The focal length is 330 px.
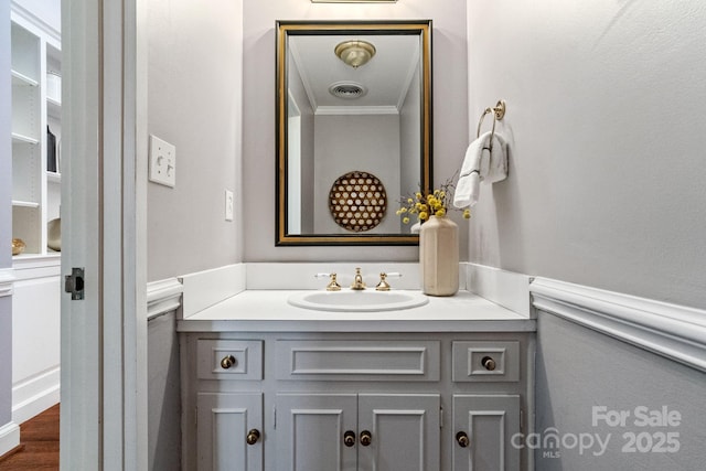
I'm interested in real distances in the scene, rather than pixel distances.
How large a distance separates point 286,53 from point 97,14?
904 millimetres

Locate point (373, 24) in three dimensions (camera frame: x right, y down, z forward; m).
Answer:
(0.09, -0.93, 1.46)

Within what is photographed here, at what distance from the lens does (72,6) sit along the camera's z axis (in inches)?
26.3

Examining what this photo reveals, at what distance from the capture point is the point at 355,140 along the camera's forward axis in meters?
1.46

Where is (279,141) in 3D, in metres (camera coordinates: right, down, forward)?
(-0.33, -0.42, 1.47)

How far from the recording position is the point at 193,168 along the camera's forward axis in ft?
3.26

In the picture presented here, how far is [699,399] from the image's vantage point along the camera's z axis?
0.47 metres

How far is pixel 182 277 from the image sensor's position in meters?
0.90

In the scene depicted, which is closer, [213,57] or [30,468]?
[213,57]

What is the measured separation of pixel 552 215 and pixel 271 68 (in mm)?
1290

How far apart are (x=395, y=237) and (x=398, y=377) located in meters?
0.67

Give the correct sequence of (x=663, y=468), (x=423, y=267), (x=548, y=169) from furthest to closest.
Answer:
(x=423, y=267), (x=548, y=169), (x=663, y=468)

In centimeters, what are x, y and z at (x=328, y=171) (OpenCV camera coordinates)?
(-11, -28, 147)

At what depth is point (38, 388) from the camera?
186cm

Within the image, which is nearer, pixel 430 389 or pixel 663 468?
pixel 663 468

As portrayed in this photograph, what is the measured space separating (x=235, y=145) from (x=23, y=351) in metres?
1.66

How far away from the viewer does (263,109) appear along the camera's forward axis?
1481mm

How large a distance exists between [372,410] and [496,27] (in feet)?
4.37

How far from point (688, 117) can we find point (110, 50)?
1039 mm

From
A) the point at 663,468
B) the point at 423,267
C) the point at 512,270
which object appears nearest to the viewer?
the point at 663,468

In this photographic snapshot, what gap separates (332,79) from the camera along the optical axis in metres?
1.47

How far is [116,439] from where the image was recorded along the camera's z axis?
682 mm

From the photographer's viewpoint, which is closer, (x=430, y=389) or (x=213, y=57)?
(x=430, y=389)
